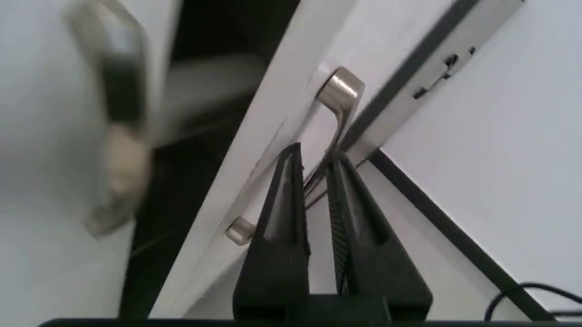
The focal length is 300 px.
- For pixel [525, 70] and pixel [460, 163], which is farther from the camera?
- Pixel [460, 163].
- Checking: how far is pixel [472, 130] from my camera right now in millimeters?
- 1040 millimetres.
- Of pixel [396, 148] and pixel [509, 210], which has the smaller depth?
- Pixel [509, 210].
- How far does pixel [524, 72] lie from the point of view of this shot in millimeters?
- 890 millimetres.
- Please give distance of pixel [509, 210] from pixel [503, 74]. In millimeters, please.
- 429 millimetres.
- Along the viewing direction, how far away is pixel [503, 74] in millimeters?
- 919 millimetres.
